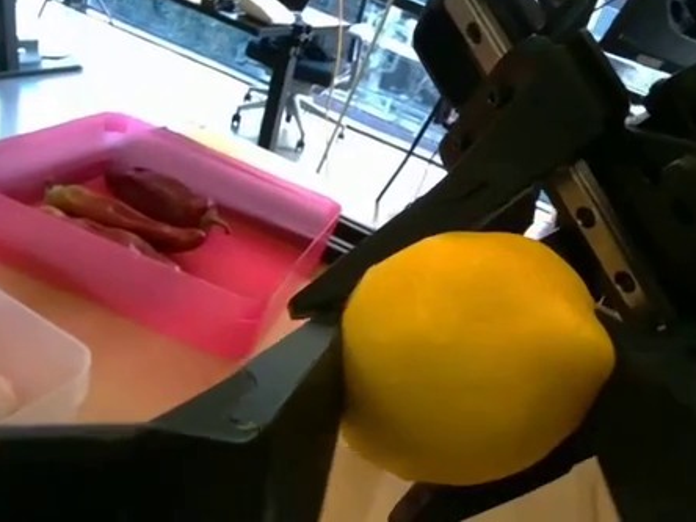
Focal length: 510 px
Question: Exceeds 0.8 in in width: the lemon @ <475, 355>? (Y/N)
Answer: Y

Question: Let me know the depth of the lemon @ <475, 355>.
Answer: approx. 3.2 in

